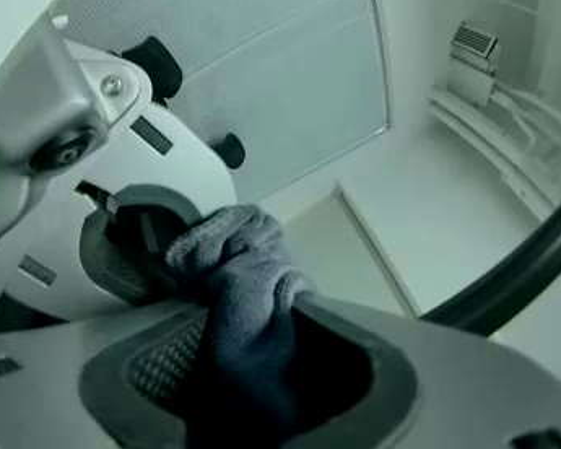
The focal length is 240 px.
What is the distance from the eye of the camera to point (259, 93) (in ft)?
4.093

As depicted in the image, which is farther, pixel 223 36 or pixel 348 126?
pixel 348 126

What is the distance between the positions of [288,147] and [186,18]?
1.044 meters

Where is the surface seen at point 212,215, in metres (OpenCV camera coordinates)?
(-0.025, -0.003, 0.089)

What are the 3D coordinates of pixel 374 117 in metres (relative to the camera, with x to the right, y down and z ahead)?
(0.732, -0.774, 1.688)

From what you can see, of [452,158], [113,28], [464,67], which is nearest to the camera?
[113,28]

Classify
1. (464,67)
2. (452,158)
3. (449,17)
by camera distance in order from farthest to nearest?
(452,158)
(464,67)
(449,17)

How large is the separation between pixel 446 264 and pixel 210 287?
1.895 metres

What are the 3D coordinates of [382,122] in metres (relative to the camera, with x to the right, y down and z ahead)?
(0.824, -0.764, 1.756)

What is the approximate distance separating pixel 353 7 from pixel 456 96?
1.138 meters

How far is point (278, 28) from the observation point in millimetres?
979

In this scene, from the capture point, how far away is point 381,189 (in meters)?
1.945

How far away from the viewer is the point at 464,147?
1749 millimetres

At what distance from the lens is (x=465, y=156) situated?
5.650ft

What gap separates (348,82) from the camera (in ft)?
4.482

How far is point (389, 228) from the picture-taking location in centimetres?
181.4

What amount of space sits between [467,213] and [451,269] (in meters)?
0.423

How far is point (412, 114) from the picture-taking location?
68.77 inches

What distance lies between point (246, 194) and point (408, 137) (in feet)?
4.898

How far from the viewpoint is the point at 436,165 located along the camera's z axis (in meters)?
1.815

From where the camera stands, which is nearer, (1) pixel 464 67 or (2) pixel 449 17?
(2) pixel 449 17

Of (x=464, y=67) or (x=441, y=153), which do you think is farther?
(x=441, y=153)

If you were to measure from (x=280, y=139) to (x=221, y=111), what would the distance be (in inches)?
18.08
